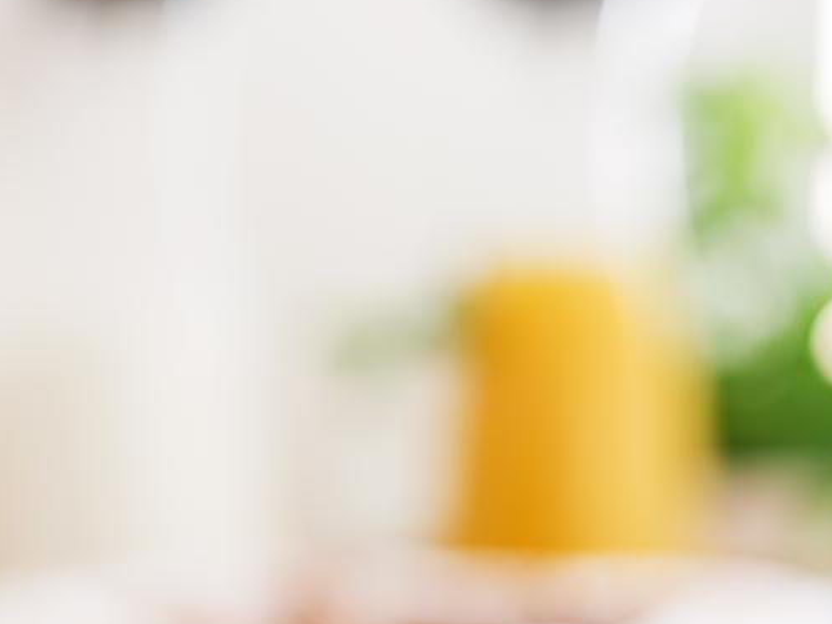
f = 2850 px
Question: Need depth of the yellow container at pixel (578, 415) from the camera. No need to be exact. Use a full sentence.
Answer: The depth of the yellow container at pixel (578, 415) is 103cm.

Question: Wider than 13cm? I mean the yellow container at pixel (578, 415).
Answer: no

